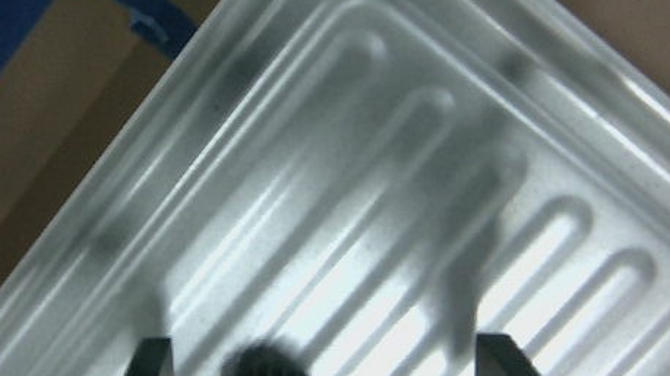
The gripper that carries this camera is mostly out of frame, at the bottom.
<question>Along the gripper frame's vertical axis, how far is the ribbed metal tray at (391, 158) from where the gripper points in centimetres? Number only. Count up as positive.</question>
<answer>+5.1</answer>
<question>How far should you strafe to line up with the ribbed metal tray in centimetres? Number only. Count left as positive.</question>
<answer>-1.4</answer>
